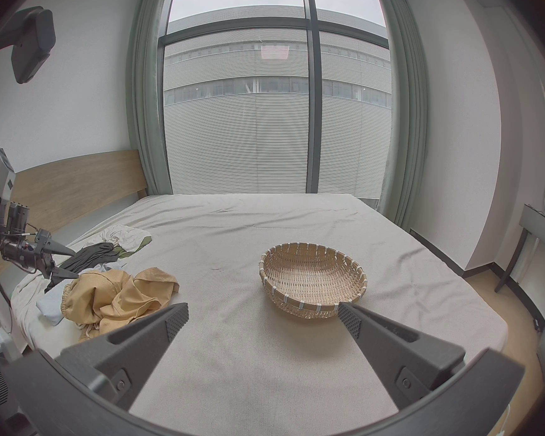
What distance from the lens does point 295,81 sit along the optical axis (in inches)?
46.52

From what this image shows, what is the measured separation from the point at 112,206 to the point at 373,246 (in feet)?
5.81

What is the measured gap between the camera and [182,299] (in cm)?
37.0

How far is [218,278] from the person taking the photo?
1.493ft

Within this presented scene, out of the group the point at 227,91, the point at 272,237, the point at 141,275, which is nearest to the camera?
the point at 141,275

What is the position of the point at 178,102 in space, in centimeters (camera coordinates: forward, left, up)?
(118.9, 86.0, 108.8)

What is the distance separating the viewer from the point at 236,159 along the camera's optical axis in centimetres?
141.3

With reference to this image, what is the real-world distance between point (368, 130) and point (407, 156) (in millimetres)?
430

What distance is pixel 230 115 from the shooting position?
1.27 m

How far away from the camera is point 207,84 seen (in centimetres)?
115.4

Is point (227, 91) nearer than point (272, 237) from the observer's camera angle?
No

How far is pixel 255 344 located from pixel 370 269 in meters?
0.42

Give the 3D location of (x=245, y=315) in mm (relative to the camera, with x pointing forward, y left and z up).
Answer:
(341, 60, -226)

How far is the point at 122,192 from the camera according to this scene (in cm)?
102.5

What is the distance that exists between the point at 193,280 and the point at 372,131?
1691 mm

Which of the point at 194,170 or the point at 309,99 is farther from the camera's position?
the point at 194,170

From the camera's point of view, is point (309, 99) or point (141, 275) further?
point (309, 99)

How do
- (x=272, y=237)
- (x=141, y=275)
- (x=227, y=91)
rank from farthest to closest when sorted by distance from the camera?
(x=227, y=91) → (x=272, y=237) → (x=141, y=275)

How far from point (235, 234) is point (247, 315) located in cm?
41.1

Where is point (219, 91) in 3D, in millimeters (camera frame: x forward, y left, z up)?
(1188, 450, 1120)

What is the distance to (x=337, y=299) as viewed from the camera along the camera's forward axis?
0.37 m

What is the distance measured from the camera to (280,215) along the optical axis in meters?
0.92

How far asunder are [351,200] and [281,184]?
633 millimetres
